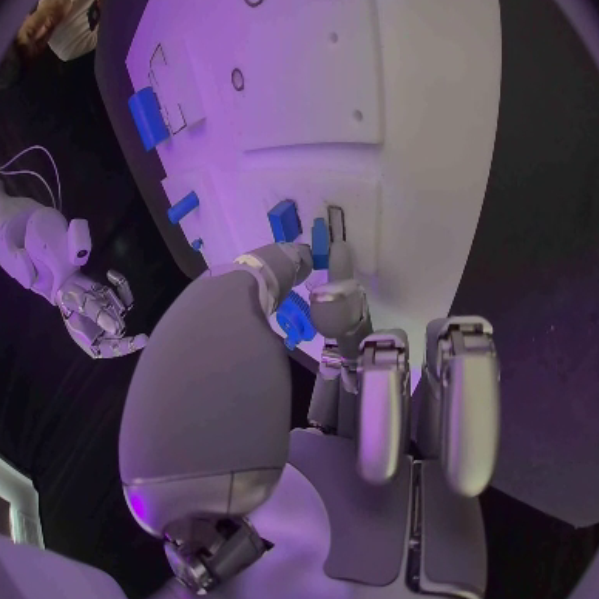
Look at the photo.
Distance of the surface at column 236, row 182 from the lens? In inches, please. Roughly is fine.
7 in
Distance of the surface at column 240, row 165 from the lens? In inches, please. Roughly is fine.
6 in
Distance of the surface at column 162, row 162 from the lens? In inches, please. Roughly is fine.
9 in
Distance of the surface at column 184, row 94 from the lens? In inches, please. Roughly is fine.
5 in
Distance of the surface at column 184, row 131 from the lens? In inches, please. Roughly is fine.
7 in
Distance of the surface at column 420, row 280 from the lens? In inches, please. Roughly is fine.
5 in
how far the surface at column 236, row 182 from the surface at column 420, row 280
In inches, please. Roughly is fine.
6 in
